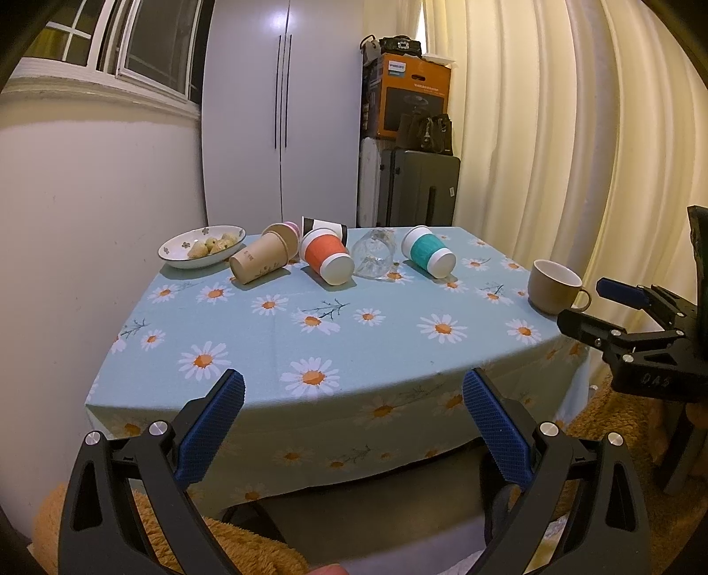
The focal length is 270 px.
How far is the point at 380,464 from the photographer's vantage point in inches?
14.65

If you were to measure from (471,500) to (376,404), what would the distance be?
0.481 m

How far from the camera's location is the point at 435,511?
1.486 ft

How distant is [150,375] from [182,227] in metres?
1.241

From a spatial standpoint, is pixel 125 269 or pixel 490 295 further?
pixel 125 269

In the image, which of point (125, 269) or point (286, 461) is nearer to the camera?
point (286, 461)

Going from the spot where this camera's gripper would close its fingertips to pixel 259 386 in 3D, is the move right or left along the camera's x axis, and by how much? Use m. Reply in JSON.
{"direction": "left", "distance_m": 0.098}

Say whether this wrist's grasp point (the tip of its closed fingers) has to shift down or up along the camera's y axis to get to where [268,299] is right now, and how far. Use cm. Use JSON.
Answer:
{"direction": "up", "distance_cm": 2.9}

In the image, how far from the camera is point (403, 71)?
1.129 m

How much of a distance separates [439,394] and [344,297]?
199 mm

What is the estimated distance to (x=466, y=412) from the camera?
356 millimetres

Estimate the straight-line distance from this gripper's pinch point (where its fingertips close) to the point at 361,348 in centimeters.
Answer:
18.9

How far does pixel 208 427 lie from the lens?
75mm

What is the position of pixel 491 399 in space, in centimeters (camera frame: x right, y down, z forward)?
(4.9, 3.7, 8.5)

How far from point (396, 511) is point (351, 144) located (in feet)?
5.993

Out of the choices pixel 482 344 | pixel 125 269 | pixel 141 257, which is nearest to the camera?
pixel 482 344

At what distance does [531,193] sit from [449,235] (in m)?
0.603

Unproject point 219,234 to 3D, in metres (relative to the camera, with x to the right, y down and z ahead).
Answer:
(-0.324, -0.147, 0.587)

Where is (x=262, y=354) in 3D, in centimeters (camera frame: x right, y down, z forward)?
(-10.8, 6.8, 30.0)

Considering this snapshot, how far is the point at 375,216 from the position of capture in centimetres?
164.0

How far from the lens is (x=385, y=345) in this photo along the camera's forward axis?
324 mm

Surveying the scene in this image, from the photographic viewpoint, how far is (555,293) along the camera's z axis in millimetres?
358

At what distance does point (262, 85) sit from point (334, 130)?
56.1cm

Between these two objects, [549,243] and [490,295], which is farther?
[549,243]

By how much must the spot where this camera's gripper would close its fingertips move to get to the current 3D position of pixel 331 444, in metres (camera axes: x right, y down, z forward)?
(-0.029, 0.148, 0.169)

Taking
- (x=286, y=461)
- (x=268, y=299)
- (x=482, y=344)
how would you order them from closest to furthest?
(x=286, y=461), (x=482, y=344), (x=268, y=299)

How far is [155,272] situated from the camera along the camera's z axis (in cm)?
88.7
